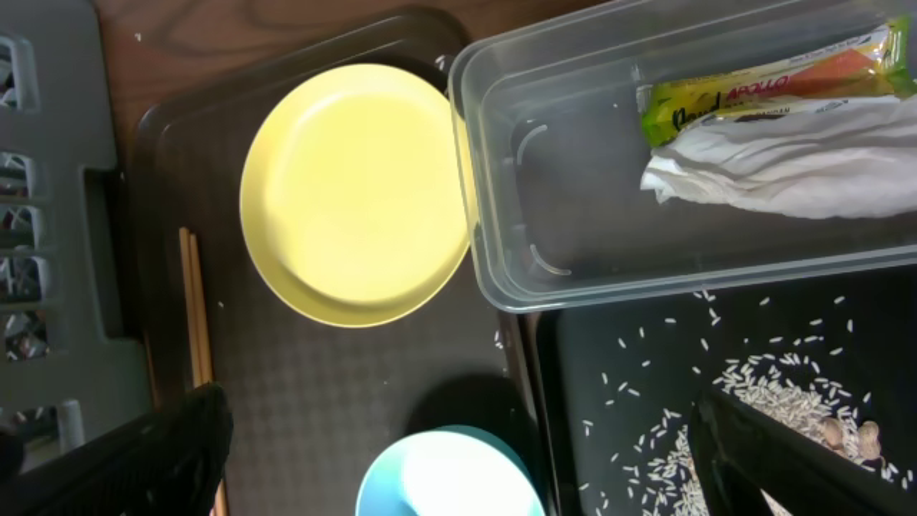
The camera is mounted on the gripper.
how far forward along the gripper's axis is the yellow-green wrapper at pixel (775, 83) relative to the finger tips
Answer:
0.204 metres
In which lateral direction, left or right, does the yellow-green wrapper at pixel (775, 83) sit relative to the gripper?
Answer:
right
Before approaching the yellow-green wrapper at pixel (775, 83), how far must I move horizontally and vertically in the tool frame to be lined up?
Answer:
0.179 metres right and 0.052 metres up
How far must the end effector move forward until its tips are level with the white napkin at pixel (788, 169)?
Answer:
0.182 metres
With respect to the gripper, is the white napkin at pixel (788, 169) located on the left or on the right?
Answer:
right
